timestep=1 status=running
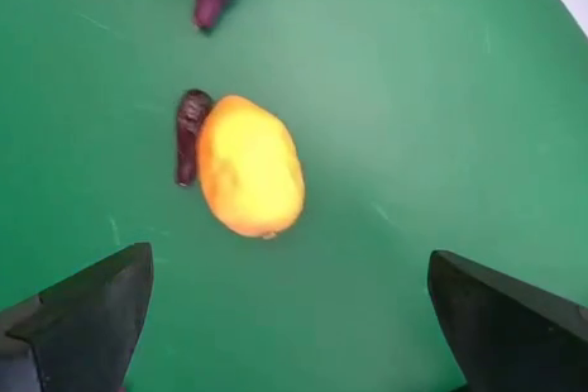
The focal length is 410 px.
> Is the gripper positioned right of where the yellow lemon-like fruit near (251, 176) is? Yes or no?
yes
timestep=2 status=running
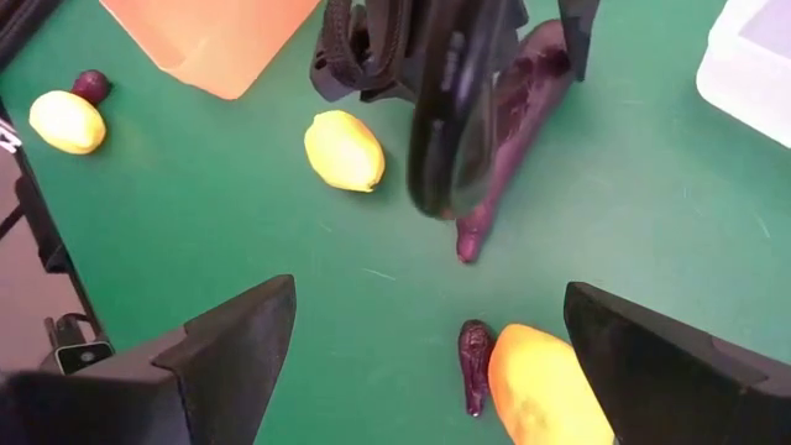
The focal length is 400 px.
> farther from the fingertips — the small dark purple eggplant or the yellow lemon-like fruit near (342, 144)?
yellow lemon-like fruit
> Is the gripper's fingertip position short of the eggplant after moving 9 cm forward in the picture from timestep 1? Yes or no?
yes
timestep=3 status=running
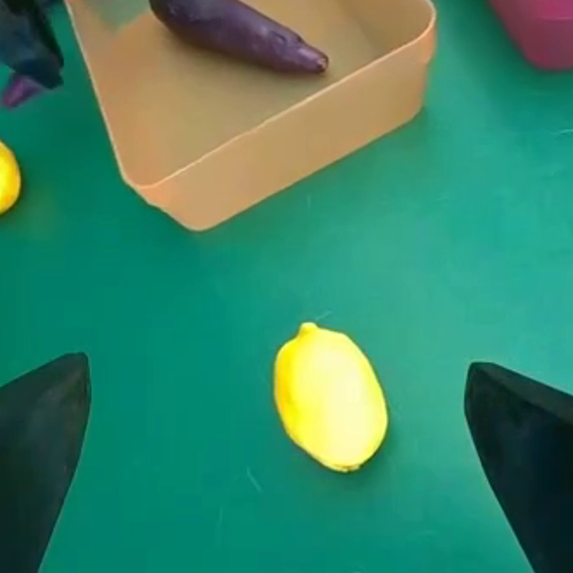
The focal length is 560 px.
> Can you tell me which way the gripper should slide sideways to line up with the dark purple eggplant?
left
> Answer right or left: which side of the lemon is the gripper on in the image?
left
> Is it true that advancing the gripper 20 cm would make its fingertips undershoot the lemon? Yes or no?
no
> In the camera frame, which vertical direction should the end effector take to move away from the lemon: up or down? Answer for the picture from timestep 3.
up
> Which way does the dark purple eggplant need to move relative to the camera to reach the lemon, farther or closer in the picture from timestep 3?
closer
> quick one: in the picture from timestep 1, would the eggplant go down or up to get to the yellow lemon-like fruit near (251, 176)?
down
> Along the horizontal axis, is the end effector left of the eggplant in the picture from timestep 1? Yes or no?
no
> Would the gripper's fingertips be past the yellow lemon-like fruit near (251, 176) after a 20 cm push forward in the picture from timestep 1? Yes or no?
yes
